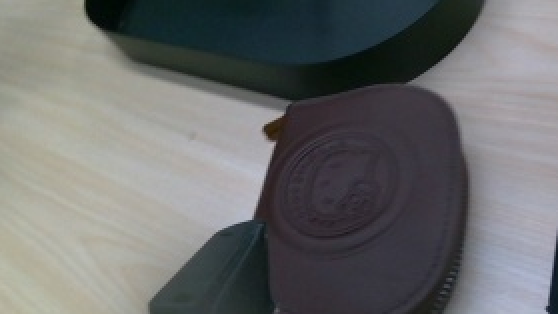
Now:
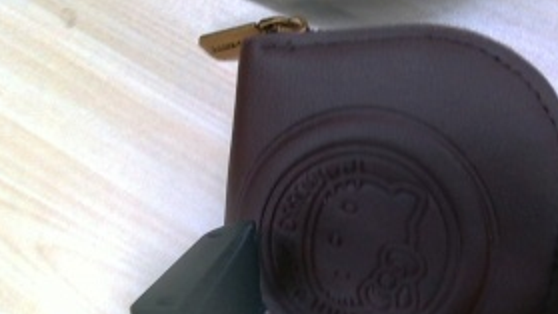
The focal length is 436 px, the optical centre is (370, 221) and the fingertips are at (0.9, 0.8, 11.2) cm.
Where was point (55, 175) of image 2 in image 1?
[152, 219]
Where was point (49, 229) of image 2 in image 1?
[135, 253]
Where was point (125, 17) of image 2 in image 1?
[224, 130]
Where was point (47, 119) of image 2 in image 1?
[160, 188]
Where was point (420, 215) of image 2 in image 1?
[375, 163]
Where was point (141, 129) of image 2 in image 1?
[216, 184]
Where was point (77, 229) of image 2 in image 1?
[155, 250]
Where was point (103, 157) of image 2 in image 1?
[187, 203]
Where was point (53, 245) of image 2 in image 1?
[134, 264]
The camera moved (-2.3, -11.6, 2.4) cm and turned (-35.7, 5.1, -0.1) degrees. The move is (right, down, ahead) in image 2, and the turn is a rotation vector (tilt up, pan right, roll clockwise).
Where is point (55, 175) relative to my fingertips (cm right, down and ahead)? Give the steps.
In image 1: (152, 219)
Lens distortion: small
With the camera's turn undone = (152, 219) rotated by (35.7, -5.1, 0.1) degrees = (39, -107)
Parallax in y = -107 − 175 = -282 px
Pixels from centre = -107 − 221 = -328 px
Depth = (focal length × move down − pixels from centre × move ahead) ÷ parallax = (436 × (-11.6) − (-328) × 2.4) ÷ (-282) = (-5057.6 − (-787.2)) ÷ (-282) = -4270.4 ÷ (-282) = 15.1 cm
Right of the camera ≈ -11.1 cm
Down from the camera ≈ -1.6 cm
Offset = (right, down, depth) − fingertips = (-11.1, -1.6, 15.1) − (0.9, 0.8, 11.2) = (-12.0, -2.4, 3.9) cm
Between the fingers? no
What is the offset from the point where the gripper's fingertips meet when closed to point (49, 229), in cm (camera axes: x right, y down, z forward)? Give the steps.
In image 1: (135, 253)
Lens distortion: small
With the camera's turn undone = (135, 253) rotated by (35.7, -5.1, 0.1) degrees = (34, -55)
Parallax in y = -55 − 229 = -284 px
Pixels from centre = -55 − 221 = -276 px
Depth = (focal length × move down − pixels from centre × move ahead) ÷ parallax = (436 × (-11.6) − (-276) × 2.4) ÷ (-284) = (-5057.6 − (-662.4)) ÷ (-284) = -4395.2 ÷ (-284) = 15.5 cm
Right of the camera ≈ -11.6 cm
Down from the camera ≈ 0.3 cm
Offset = (right, down, depth) − fingertips = (-11.6, 0.3, 15.5) − (0.9, 0.8, 11.2) = (-12.5, -0.5, 4.3) cm
Between the fingers? no
